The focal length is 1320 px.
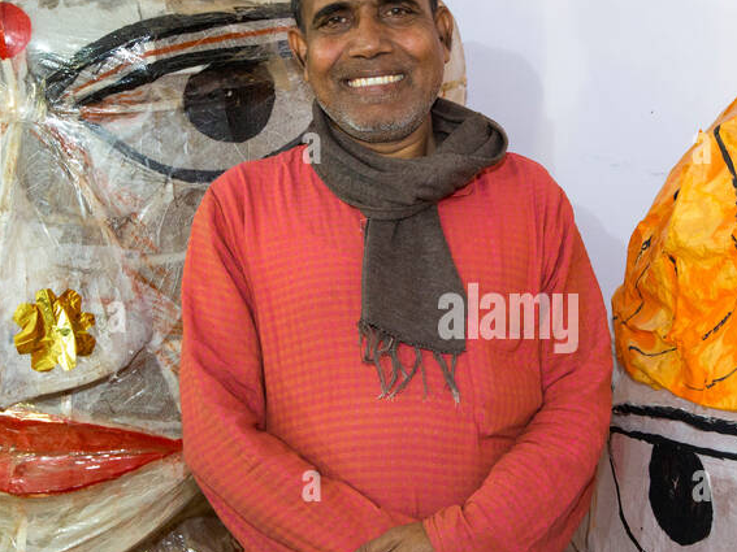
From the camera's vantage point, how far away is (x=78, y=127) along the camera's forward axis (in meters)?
2.00

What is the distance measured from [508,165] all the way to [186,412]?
0.53 meters

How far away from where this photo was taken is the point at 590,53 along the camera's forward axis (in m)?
2.58

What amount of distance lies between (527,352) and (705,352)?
0.24m

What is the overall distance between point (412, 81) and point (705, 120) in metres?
1.02

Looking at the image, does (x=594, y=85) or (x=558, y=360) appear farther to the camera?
(x=594, y=85)

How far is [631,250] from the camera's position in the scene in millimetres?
1907

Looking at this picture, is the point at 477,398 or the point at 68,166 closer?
the point at 477,398

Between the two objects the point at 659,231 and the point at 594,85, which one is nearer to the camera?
the point at 659,231

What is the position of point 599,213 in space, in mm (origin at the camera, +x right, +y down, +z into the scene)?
(456, -124, 2593)

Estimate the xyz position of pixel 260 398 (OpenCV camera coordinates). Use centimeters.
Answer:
(-13, 15, 167)

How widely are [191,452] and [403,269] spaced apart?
0.34m

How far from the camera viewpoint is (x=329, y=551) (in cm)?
153

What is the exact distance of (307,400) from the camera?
1627 mm

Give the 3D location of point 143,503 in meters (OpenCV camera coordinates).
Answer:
(-0.34, 0.35, 2.03)

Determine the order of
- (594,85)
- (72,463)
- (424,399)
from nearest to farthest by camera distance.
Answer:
(424,399)
(72,463)
(594,85)

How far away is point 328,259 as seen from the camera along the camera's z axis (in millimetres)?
1652

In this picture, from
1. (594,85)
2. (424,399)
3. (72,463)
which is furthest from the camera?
(594,85)

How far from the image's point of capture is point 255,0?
80.6 inches

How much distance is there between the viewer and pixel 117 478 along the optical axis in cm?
201

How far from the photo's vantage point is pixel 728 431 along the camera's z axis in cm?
164

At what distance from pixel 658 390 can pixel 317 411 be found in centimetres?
49

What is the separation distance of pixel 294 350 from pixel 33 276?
49cm
